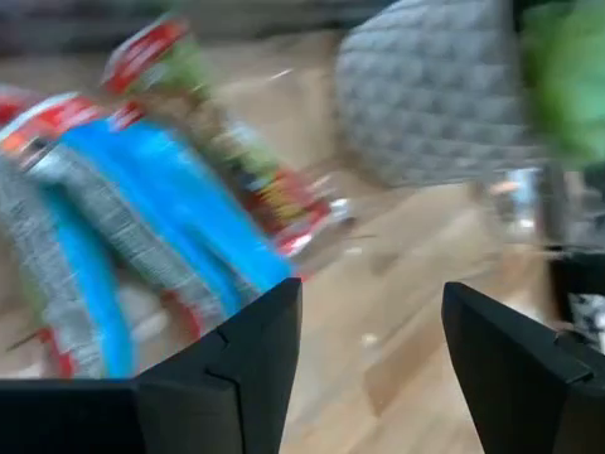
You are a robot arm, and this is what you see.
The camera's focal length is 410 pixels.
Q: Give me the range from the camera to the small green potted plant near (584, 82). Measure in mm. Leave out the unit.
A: 183
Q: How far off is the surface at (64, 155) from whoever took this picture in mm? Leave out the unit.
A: 165
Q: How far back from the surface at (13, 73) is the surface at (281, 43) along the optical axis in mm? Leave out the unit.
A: 88
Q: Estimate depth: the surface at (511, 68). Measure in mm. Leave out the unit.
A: 191
